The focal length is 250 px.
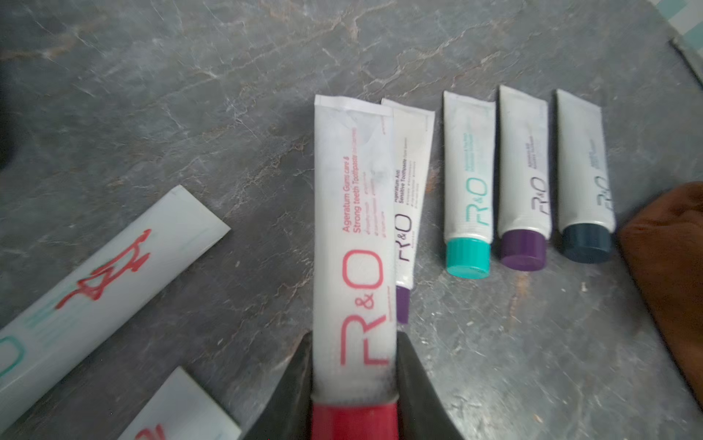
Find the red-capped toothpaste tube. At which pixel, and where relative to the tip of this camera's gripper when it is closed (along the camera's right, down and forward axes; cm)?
(354, 237), offset (0.0, -4.3, -0.5)

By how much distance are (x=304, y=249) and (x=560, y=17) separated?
0.396 metres

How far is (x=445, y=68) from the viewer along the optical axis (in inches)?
9.42

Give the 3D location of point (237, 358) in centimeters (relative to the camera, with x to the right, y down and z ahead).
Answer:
(-6.8, 8.0, 14.6)

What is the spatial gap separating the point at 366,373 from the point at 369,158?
2.93 inches

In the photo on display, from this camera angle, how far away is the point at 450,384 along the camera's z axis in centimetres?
15.8

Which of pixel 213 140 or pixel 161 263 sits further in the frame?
pixel 213 140

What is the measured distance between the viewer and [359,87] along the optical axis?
217 millimetres

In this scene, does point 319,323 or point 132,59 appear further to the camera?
point 132,59

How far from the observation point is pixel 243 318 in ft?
0.499

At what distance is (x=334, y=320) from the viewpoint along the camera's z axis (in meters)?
0.079

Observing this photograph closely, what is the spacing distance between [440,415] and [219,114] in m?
0.216

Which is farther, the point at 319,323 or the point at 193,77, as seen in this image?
the point at 193,77

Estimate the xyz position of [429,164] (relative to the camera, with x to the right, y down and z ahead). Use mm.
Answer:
(64, -39, 206)

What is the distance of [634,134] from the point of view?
253mm

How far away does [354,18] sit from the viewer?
0.242 m

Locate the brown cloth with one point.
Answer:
(669, 275)

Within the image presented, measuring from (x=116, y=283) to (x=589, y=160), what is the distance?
343 mm

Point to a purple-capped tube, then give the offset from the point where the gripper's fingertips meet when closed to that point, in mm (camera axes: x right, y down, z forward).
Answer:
(413, 172), offset (44, -79, 85)

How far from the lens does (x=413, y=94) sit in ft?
0.734
